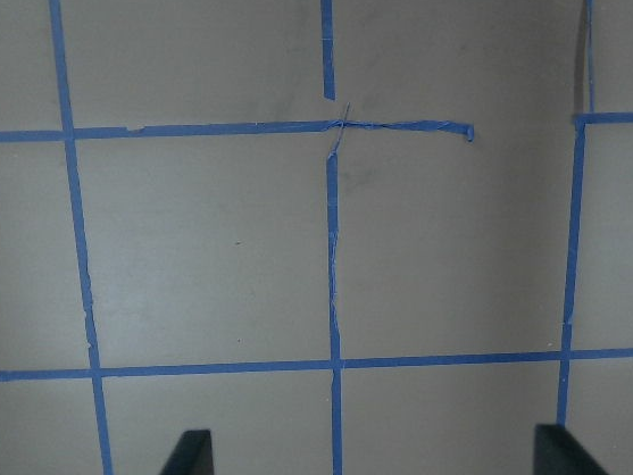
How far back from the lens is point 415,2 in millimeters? Somewhere near 478 millimetres.
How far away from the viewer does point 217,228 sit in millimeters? Approximately 514 millimetres.
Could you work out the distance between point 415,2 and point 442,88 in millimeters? Just about 79 millimetres.
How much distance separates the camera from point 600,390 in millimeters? Its depth is about 544 millimetres.
